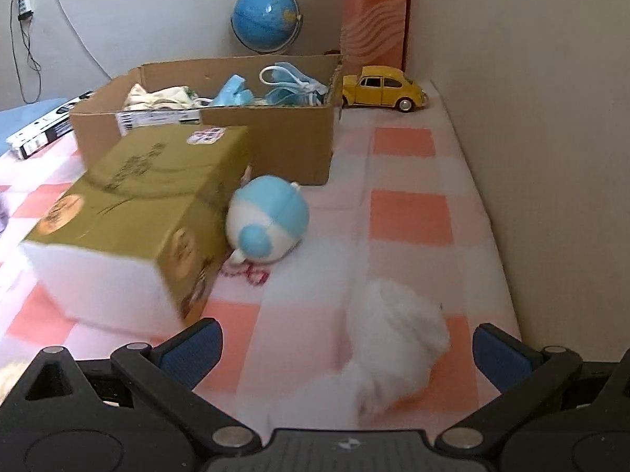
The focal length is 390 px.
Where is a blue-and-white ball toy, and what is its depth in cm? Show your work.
Location: (268, 218)
Edges: (230, 243), (302, 196)
Size in the image = √((302 − 230)² + (243 − 196)²) = 86 px
Real size ≈ 4.8 cm
Distance from the camera = focal length × real size / size in the image = 390 × 4.8 / 86 = 21.8 cm
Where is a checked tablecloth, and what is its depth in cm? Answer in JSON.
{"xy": [403, 215], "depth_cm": 26.4}
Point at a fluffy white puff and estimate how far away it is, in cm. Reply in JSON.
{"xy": [390, 345], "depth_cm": 13.9}
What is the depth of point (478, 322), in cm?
19.6
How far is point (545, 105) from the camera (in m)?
0.19
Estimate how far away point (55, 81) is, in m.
1.21
